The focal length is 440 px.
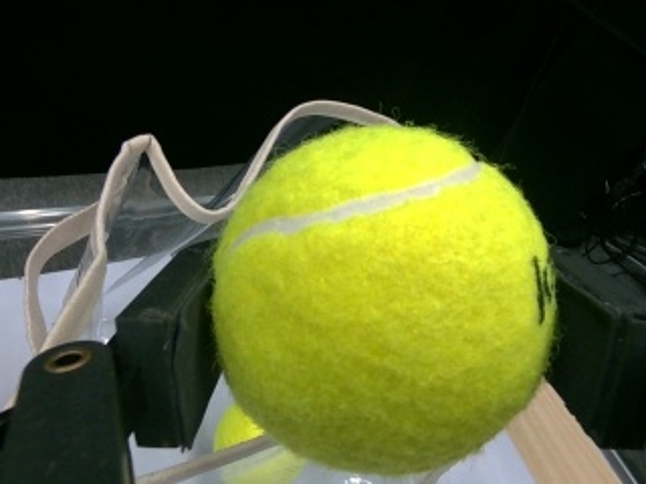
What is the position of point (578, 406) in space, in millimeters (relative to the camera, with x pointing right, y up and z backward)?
(46, -30, -77)

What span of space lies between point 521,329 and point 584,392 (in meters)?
0.020

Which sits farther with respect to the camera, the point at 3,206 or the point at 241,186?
the point at 3,206

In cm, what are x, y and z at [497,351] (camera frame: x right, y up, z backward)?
(2.7, -1.7, -6.7)

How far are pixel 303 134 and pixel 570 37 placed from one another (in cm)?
113.4

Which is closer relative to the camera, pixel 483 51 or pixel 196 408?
pixel 196 408

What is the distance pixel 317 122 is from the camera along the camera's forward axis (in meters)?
0.285

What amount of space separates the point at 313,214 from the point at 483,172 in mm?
31

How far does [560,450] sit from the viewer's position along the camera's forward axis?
40.2cm

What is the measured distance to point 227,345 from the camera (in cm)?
7.9

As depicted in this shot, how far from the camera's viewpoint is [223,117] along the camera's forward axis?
1253 mm

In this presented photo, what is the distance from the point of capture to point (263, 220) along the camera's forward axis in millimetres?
73

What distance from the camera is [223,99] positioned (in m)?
1.211

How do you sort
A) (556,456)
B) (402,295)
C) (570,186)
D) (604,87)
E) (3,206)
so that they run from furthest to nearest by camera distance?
(570,186) > (3,206) > (604,87) > (556,456) > (402,295)

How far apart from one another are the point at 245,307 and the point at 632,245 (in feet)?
6.450

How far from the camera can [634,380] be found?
68 mm

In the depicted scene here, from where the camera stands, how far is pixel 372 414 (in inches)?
2.62
